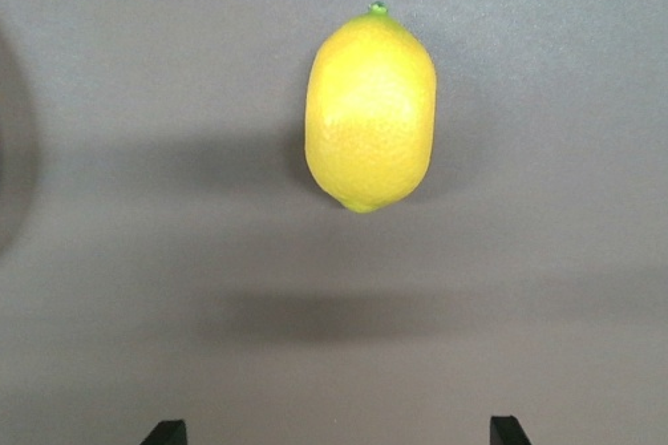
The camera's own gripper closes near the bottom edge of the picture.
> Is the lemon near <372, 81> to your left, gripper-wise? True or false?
false
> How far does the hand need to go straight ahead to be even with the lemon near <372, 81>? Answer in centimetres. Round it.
5 centimetres
